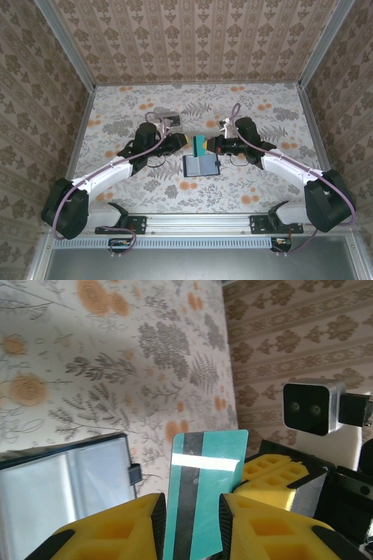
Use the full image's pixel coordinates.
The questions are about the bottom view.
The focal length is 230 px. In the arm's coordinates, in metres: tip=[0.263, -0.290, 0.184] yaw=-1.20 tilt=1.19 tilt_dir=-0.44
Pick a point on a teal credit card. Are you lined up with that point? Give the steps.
Teal credit card: at (201, 484)
Going straight down, the gripper lands at: (9, 493)
Gap right in the picture ≈ 0.035 m
Gap up in the picture ≈ 0.007 m
Picture right, in the arm's axes = (cos(yaw), sin(yaw)) = (cos(-1.20), sin(-1.20)) = (0.362, -0.932)
Picture up, in the arm's axes = (-sin(yaw), cos(yaw)) = (0.932, 0.362)
Move = gap right × picture right + gap up × picture up = 0.035 × (0.362, -0.932) + 0.007 × (0.932, 0.362) = (0.019, -0.030) m
Goal = tip + move = (0.263, -0.290) + (0.019, -0.030) = (0.282, -0.320) m
Length of the move = √(0.019² + (-0.030)²) = 0.036 m
Lined up (within 0.02 m)? 0.036 ≥ 0.02, so no
